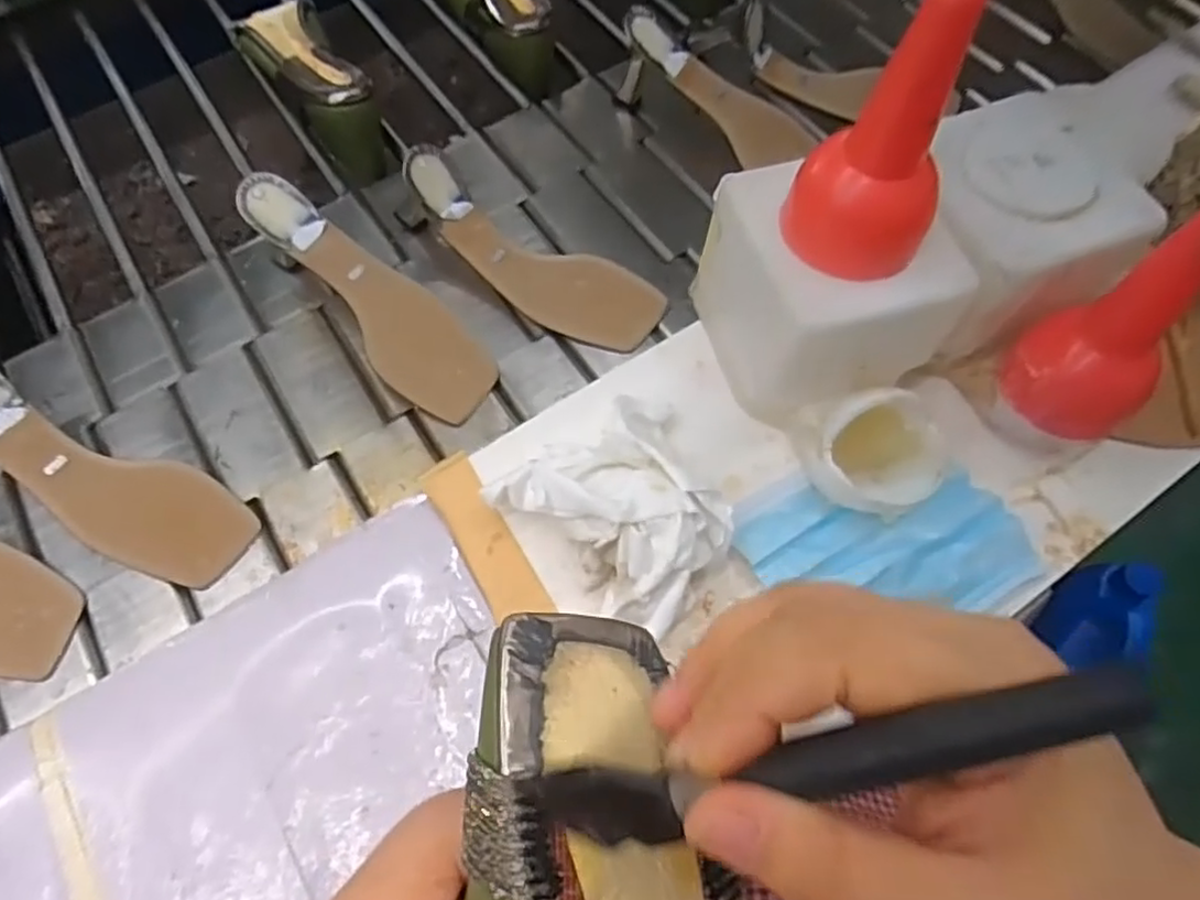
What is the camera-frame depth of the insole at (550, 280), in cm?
56.3
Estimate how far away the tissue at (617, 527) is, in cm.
41.7
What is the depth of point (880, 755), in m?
0.16
